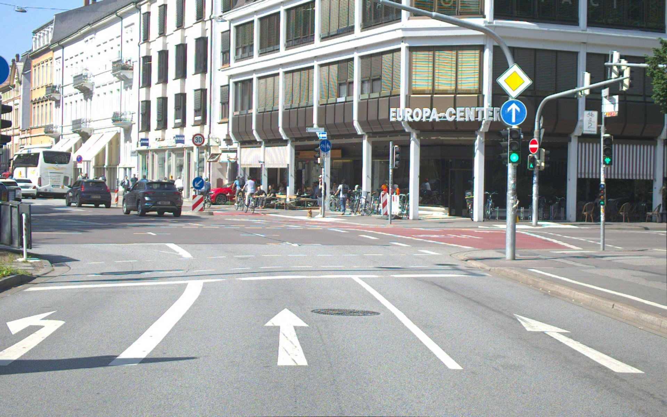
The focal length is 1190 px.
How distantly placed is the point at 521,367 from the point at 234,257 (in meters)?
16.0

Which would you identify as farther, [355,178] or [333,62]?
[355,178]

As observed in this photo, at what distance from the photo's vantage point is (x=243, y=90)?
70.4m

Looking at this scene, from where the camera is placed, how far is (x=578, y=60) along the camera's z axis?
5074 centimetres

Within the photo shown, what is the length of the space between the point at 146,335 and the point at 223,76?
206ft

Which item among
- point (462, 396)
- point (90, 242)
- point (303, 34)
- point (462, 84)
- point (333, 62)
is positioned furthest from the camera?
point (303, 34)

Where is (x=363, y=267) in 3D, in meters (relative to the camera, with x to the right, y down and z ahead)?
(0.67, 1.28, 24.20)

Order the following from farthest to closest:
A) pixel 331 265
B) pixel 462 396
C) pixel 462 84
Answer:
pixel 462 84 → pixel 331 265 → pixel 462 396

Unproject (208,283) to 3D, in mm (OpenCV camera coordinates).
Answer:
(-2034, 1306, 19696)

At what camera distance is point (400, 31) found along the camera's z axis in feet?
167

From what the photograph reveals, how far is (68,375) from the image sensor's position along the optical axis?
9.84 metres

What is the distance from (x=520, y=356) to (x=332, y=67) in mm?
48027

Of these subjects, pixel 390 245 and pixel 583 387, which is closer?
pixel 583 387

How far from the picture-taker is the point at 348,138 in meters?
57.9

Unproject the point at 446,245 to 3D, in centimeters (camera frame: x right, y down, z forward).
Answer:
(319, 112, 3287)

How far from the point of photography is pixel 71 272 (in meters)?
22.6

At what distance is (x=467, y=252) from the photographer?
30.6 meters

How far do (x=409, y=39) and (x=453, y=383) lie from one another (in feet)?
139

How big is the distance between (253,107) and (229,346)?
192 feet

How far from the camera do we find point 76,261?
2521cm

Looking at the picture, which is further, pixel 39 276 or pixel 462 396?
pixel 39 276

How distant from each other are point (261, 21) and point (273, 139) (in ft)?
22.6

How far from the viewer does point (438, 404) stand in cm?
854
